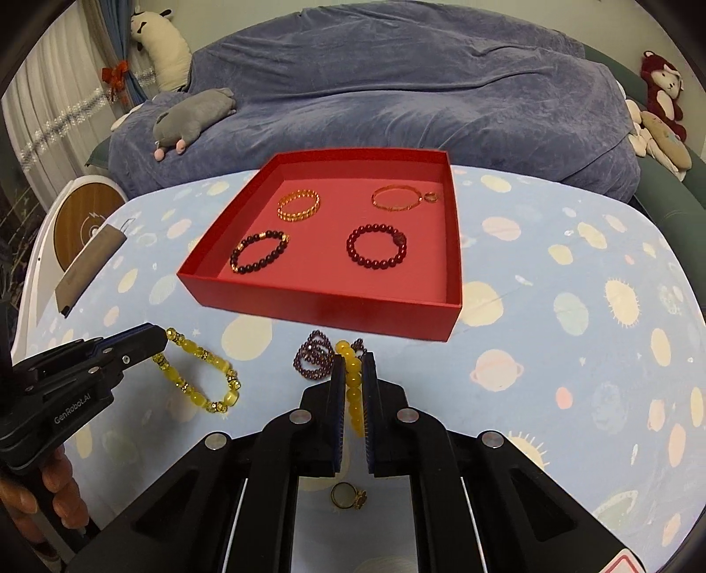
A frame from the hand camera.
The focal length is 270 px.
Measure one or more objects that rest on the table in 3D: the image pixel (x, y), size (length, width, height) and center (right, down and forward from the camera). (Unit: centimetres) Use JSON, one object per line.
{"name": "red box", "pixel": [315, 281], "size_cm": [25.1, 24.8, 5.0], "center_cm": [-2.1, -7.7, 28.0]}

